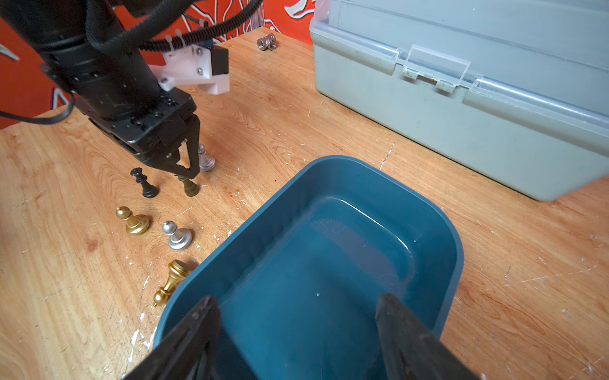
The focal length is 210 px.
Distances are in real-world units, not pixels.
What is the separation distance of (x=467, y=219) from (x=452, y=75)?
0.555 feet

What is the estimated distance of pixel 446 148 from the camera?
0.32m

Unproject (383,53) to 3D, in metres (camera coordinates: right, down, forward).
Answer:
(0.119, -0.171, 0.296)

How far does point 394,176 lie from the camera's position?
31.9 cm

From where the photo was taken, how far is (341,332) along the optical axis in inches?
7.97

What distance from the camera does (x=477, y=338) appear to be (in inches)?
7.94

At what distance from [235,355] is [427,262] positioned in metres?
0.20

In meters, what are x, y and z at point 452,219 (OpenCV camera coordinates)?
(0.200, 0.042, 0.275)

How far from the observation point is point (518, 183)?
0.940ft

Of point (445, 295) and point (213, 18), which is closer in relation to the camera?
point (445, 295)

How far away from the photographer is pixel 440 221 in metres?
0.20

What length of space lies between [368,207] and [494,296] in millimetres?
150

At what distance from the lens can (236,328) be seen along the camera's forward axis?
8.05 inches

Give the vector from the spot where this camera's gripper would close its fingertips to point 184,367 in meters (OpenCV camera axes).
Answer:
(-0.039, 0.006, -0.024)

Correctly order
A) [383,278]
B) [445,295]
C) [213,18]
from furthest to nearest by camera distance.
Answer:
[213,18] → [383,278] → [445,295]

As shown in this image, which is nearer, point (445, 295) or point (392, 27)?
point (445, 295)

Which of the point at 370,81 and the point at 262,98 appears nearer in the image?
the point at 370,81

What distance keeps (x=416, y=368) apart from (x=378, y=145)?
1.064 feet

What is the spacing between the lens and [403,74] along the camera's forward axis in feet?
0.95

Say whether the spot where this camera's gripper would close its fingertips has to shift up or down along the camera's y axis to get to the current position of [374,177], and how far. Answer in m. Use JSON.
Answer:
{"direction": "up", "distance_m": 0.059}

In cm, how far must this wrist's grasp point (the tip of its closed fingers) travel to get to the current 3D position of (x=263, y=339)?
13.8

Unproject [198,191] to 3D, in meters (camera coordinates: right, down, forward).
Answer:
(-0.141, 0.009, 0.303)

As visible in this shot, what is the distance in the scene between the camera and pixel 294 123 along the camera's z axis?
0.39 m

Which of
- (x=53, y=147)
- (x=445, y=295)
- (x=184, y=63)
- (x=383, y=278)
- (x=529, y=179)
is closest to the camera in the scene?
(x=445, y=295)

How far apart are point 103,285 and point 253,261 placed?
0.535 ft

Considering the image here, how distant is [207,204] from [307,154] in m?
0.17

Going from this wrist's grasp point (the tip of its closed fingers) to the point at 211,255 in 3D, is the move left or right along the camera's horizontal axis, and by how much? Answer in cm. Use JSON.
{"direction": "left", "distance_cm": 7.4}
